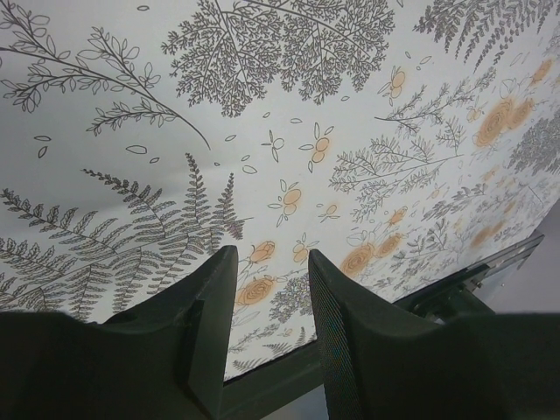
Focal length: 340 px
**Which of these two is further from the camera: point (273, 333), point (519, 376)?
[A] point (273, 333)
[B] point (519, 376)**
A

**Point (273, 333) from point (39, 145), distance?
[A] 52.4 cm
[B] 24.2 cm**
B

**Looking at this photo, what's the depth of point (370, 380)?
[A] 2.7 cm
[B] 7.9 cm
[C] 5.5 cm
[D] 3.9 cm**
C

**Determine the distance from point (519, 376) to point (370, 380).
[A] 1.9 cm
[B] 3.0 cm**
B

